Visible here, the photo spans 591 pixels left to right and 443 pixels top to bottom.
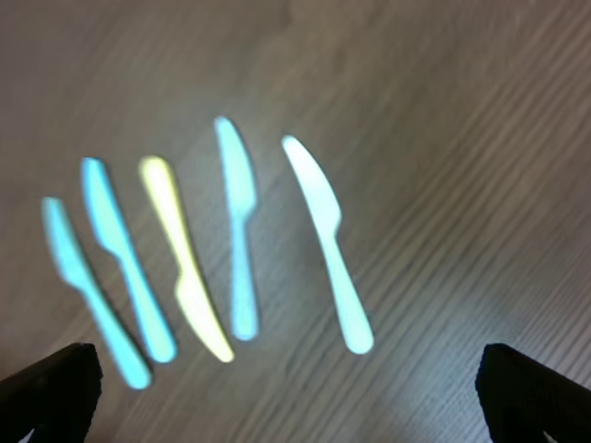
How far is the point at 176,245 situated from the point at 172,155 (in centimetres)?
7.2

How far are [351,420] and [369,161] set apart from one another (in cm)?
20.5

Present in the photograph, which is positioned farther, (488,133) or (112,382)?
(112,382)

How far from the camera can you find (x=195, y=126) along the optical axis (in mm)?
315

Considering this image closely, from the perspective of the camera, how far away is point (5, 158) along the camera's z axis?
12.79 inches

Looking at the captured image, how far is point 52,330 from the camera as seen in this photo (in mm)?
330

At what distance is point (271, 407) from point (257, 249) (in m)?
0.130

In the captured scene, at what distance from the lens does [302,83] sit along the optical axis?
30.9 centimetres

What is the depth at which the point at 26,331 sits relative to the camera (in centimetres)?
33.2

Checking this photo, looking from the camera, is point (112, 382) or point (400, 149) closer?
point (400, 149)

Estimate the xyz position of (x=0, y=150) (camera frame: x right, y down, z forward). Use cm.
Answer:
(-24.8, -6.0, 32.5)

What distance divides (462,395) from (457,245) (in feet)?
0.386

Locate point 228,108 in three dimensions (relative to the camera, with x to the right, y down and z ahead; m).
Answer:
(-0.053, -0.089, 0.313)

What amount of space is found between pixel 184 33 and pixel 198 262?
18.3 cm

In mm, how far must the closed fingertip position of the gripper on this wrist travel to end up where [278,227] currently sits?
223

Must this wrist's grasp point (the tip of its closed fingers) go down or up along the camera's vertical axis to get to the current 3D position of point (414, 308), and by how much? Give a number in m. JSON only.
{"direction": "down", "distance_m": 0.033}

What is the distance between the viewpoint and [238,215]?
0.316 metres

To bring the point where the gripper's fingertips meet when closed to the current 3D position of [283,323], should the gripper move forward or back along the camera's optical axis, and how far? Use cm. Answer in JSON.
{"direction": "forward", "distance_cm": 22.4}

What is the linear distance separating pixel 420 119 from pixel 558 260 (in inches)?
5.82

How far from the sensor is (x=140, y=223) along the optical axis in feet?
1.054

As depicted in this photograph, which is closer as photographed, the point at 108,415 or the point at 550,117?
the point at 550,117

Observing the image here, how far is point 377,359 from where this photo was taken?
0.316 metres

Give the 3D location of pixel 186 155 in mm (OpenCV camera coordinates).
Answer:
(-87, -53, 317)

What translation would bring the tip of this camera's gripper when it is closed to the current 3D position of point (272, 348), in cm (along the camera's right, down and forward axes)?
(-1.5, 6.8, 22.6)

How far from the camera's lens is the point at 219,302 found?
1.053ft
